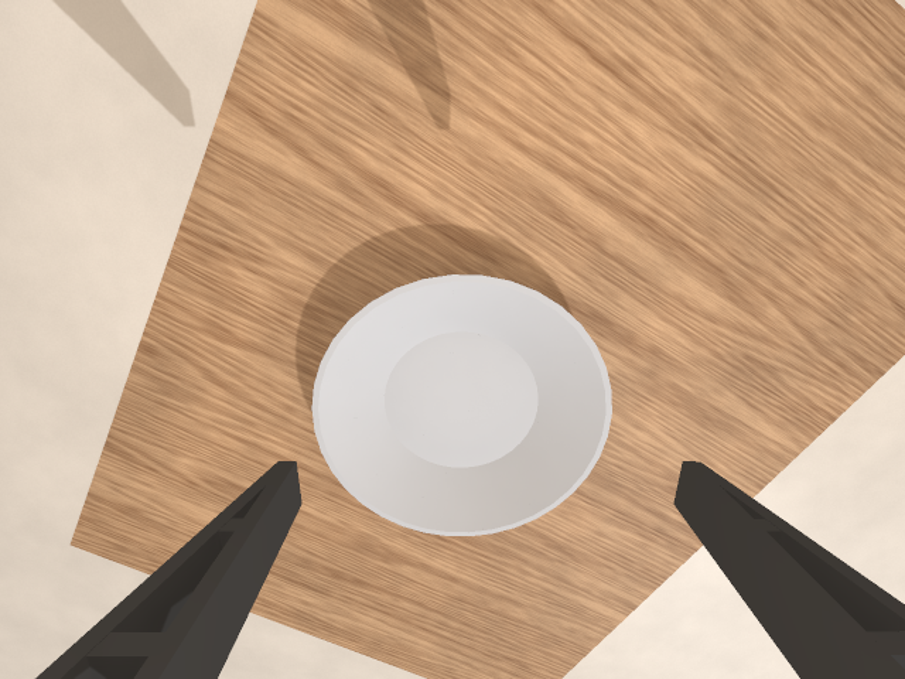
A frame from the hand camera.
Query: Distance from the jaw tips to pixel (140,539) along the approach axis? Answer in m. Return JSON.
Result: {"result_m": 0.117}
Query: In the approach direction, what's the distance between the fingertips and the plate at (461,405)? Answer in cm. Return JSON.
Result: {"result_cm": 10.8}
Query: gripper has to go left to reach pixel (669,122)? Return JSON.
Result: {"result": false}
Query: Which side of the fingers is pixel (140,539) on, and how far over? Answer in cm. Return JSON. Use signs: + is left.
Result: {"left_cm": 20.2}
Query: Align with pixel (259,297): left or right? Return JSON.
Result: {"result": "left"}
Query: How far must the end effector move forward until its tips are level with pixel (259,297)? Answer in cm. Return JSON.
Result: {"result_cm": 11.0}
